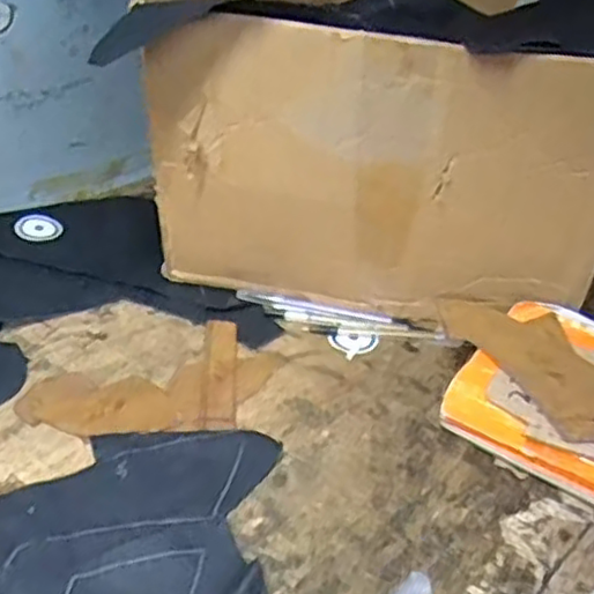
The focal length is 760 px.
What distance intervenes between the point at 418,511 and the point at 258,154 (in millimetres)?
267

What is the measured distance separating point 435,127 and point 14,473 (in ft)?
1.156

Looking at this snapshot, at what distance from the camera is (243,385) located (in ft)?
1.827

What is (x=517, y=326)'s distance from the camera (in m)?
0.545

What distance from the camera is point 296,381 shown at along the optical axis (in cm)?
56.3

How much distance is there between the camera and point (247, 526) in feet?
1.493

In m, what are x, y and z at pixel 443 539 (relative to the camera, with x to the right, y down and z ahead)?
(0.087, 0.144, 0.451)

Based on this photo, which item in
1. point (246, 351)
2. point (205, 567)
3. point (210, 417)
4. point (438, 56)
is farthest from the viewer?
point (246, 351)

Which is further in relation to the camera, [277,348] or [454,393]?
[277,348]

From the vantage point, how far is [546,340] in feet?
1.742

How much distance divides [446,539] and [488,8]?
1.885ft

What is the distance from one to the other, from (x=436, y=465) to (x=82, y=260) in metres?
0.354

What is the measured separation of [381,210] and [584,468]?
0.747 ft

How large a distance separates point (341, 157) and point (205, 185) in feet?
0.357

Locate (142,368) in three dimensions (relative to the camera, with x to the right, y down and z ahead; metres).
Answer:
(-0.114, 0.053, 0.568)

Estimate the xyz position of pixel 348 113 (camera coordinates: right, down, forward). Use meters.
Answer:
(0.035, -0.124, 0.508)

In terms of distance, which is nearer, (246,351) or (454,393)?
(454,393)

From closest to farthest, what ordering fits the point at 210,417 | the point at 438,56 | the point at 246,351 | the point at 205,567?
1. the point at 205,567
2. the point at 438,56
3. the point at 210,417
4. the point at 246,351

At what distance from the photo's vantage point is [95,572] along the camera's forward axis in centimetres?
41.9

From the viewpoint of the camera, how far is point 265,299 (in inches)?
24.95

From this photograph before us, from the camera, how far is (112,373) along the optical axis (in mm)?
563

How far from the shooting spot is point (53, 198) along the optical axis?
76.2 cm

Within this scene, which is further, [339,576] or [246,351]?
[246,351]
